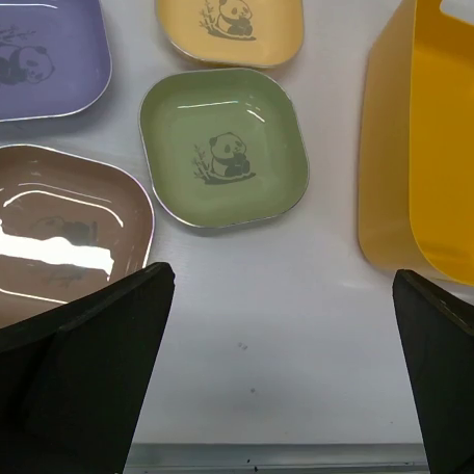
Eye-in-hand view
**Question:** Give me the width of the green panda plate near (221, 136), please. In inches, please.
**Answer:** approximately 5.6 inches

**Question:** What is the depth value of the green panda plate near (221, 136) (inches)?
**Answer:** approximately 15.6 inches

**Question:** Tell me the distance from the viewpoint to the glossy brown rounded-square plate near (60, 224). In inches, please.
**Answer:** approximately 13.1 inches

**Question:** How far is the glossy brown rounded-square plate near (60, 224) away from the green panda plate near (221, 136) (inches)?
**Answer:** approximately 6.3 inches

